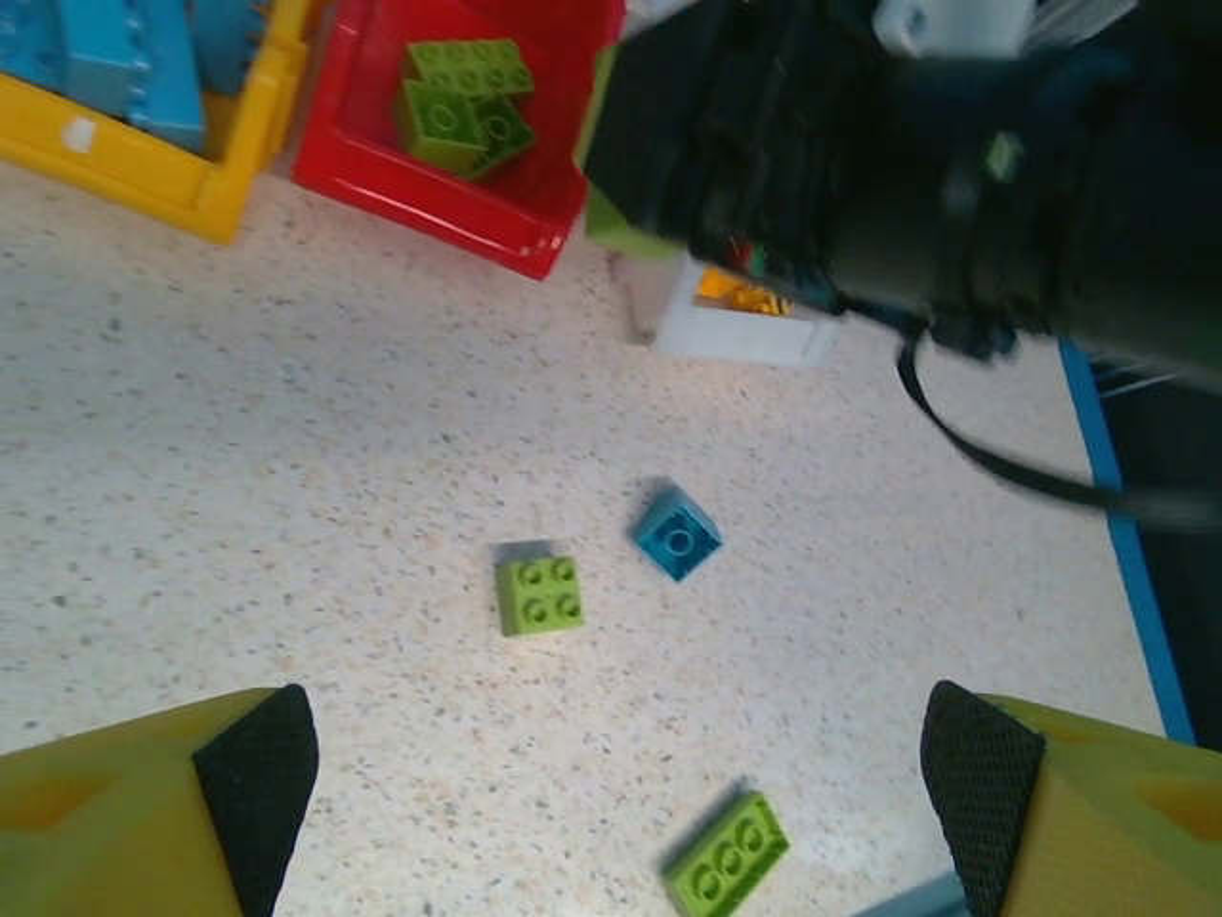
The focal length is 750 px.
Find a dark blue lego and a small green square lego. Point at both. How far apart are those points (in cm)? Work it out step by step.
Dark blue lego: at (676, 533), depth ≈ 37.6 cm
Small green square lego: at (537, 591), depth ≈ 32.4 cm
Difference in the image plane ≈ 6.8 cm
Depth difference = 37.6 - 32.4 = 5.2 cm
Total distance = sqrt(difference in the image plane^2 + depth difference^2) = sqrt(6.8^2 + 5.2^2) = 8.6 cm
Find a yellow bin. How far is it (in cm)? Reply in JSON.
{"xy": [58, 138], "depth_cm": 25.7}
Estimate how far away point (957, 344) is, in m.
0.168
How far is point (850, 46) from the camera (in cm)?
16.4
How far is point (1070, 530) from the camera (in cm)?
59.6
